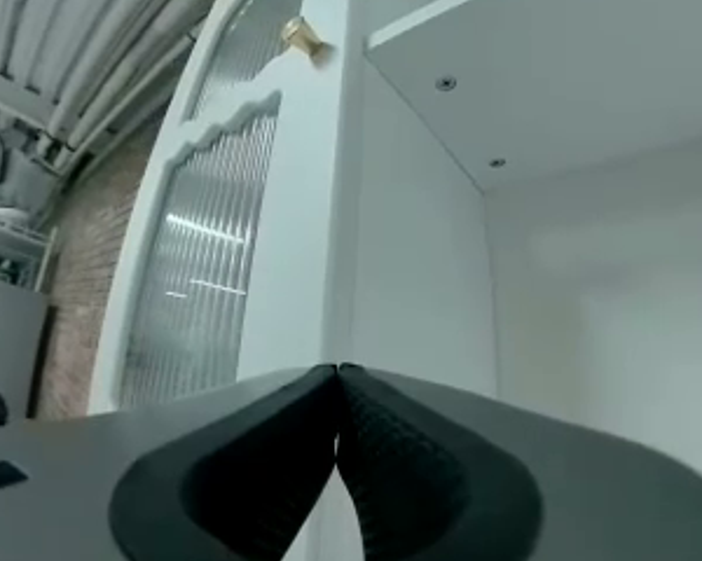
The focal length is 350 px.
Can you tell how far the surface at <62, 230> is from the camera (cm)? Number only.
239.1
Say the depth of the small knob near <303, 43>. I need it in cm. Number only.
19.9
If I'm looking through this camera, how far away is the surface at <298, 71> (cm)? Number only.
21.5
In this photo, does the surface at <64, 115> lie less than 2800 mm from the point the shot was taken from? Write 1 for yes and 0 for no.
1
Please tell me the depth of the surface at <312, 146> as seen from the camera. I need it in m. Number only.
0.187
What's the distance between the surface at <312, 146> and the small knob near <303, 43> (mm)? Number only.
83
